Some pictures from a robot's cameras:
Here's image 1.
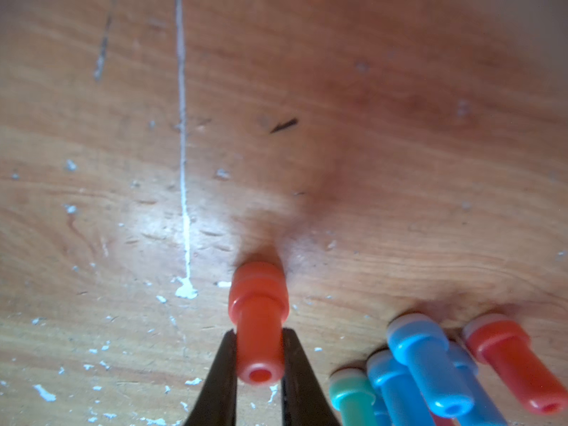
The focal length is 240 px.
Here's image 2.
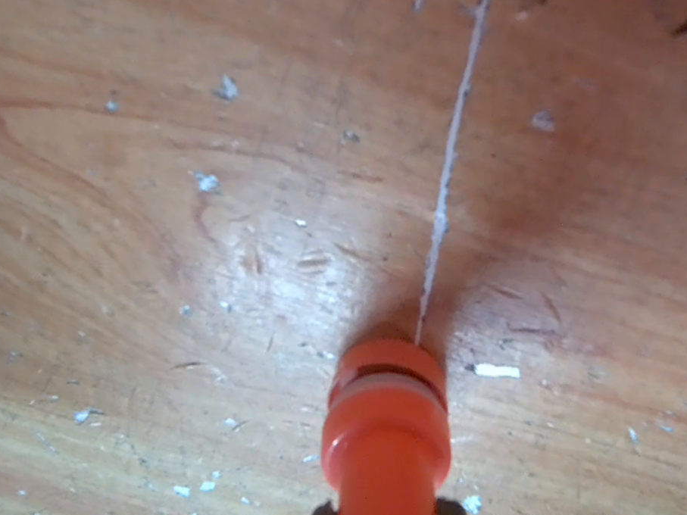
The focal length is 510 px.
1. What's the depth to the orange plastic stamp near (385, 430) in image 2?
About 97mm from the camera.
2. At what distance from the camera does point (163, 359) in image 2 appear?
Approximately 126mm.
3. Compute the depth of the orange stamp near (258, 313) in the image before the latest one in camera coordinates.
Depth: 90mm.
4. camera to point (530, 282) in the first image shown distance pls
I'd say 128mm.
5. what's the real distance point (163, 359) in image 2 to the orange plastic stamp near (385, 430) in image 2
~58mm
